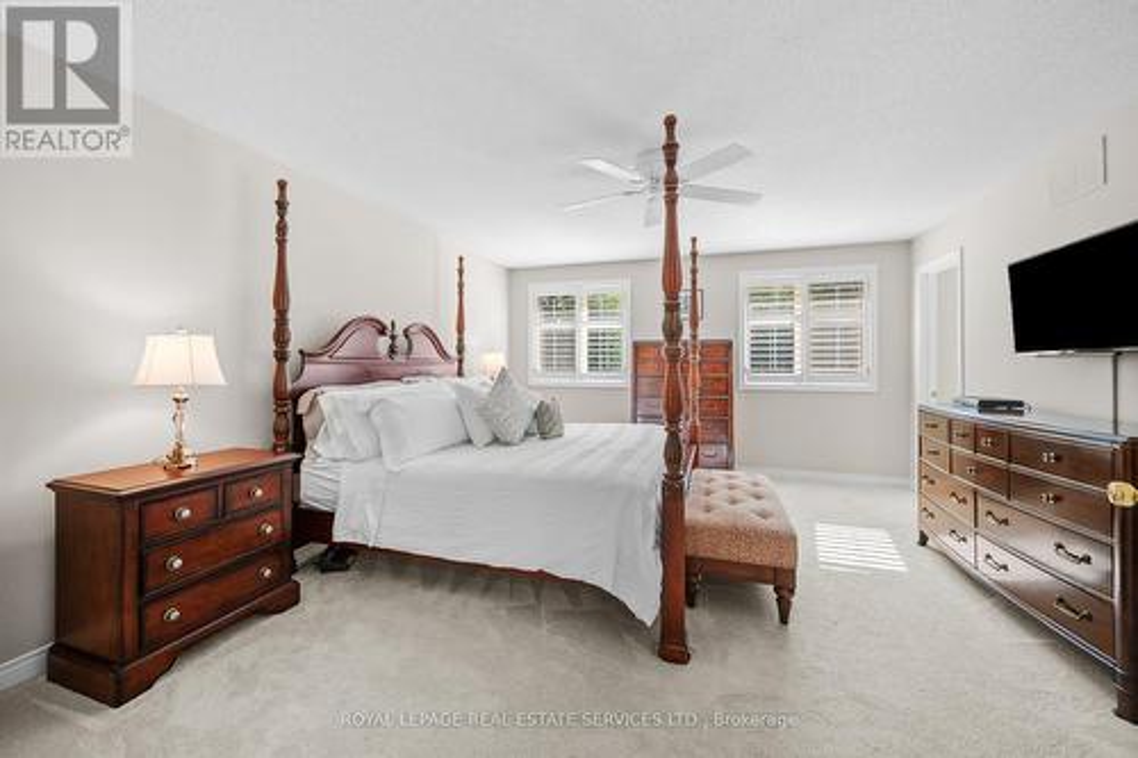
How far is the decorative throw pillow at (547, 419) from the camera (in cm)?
351.2
